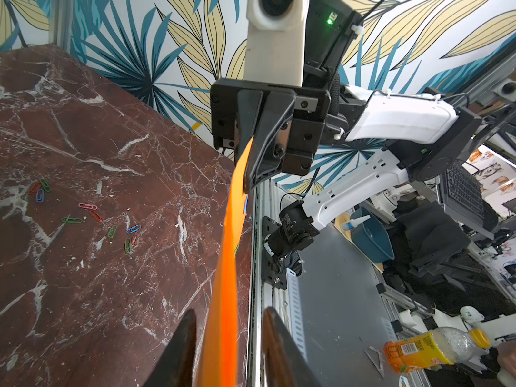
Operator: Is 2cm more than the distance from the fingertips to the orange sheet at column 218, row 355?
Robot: no
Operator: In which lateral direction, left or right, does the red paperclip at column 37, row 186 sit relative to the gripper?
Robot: left
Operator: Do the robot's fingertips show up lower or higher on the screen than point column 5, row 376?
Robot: higher
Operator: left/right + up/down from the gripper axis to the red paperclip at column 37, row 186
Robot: left by 321mm, down by 67mm
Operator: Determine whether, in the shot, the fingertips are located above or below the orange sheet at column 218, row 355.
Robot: above
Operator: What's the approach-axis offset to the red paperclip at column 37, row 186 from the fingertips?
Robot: 266mm
